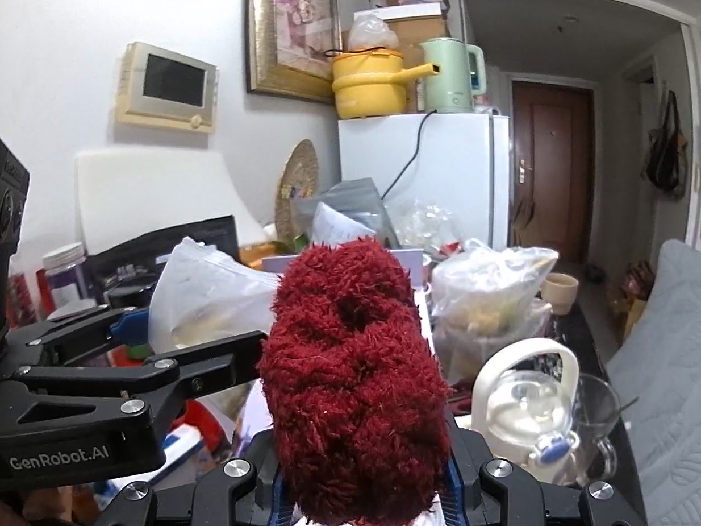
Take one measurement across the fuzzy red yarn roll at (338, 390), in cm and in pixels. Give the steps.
True size ≈ 4.1 cm
Edge pixels: (268, 406), (439, 368)
Size in the image = √((439 − 268)² + (406 − 368)²) = 175 px
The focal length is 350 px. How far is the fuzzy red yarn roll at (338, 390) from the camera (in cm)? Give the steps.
Distance = focal length × true size ÷ size in the image = 350 × 4.1 ÷ 175 = 8.2 cm
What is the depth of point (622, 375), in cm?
69.0
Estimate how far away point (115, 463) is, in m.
0.07
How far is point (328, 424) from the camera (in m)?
0.07
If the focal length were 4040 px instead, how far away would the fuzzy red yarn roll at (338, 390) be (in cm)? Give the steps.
Distance = focal length × true size ÷ size in the image = 4040 × 4.1 ÷ 175 = 94.7 cm
